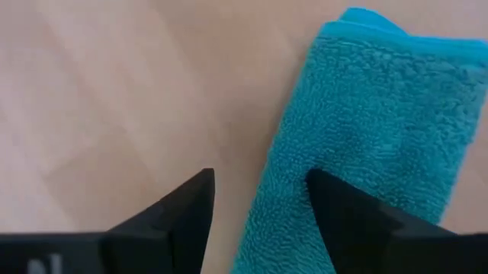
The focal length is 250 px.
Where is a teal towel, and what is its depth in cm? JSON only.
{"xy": [382, 114], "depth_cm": 10.9}
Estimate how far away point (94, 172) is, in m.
0.126
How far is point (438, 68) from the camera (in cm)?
10.4
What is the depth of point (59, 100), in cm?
12.4
